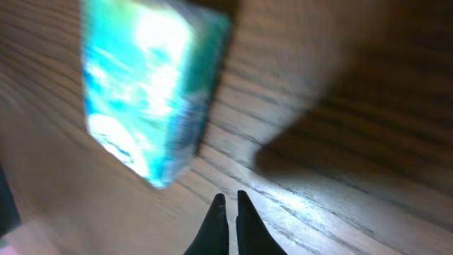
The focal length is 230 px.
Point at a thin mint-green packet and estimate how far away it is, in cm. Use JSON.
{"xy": [153, 42], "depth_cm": 7.7}
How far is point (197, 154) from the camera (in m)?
0.122
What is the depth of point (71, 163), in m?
0.209
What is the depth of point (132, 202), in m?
0.174
